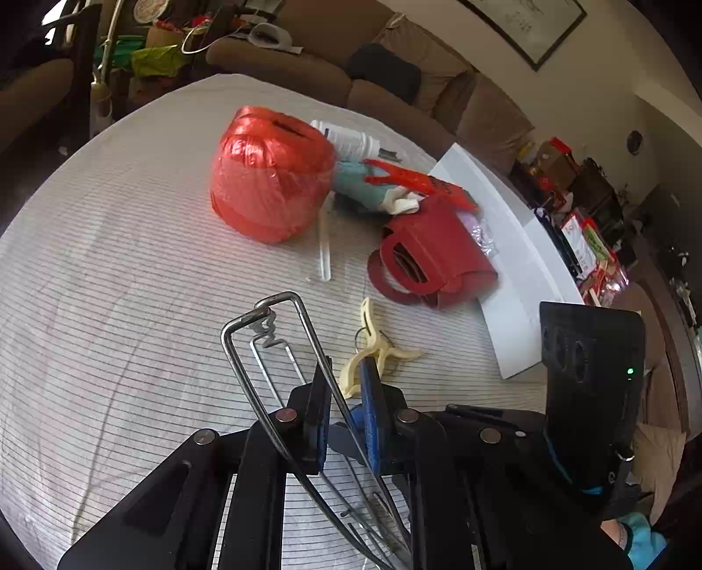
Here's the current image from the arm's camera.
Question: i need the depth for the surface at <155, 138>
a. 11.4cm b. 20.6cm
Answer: b.

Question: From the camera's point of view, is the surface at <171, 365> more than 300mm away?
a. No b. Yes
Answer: a.

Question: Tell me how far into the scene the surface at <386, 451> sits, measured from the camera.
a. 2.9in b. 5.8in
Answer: a.

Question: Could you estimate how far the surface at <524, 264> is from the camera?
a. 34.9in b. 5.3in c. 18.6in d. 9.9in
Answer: d.

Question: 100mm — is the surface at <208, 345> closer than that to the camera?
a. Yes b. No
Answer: b.

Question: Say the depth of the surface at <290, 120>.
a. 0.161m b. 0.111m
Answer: a.

